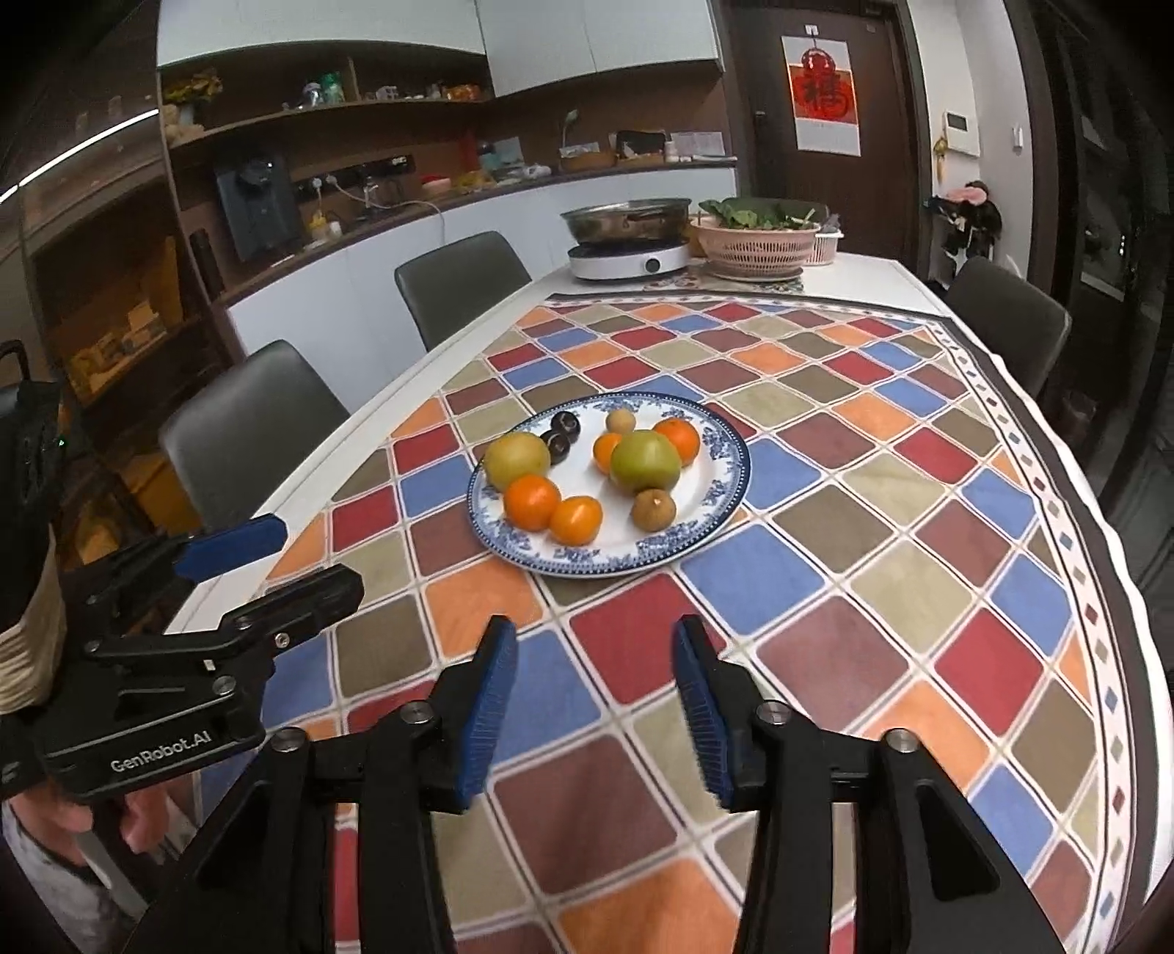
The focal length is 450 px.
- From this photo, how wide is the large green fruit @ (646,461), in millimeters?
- 47 mm.
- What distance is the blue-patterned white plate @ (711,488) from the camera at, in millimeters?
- 311 mm.
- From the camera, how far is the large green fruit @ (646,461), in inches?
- 11.5 in.
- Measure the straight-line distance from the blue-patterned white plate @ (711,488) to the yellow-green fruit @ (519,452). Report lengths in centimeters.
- 13.9 cm.
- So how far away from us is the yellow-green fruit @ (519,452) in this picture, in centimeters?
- 32.4 cm.
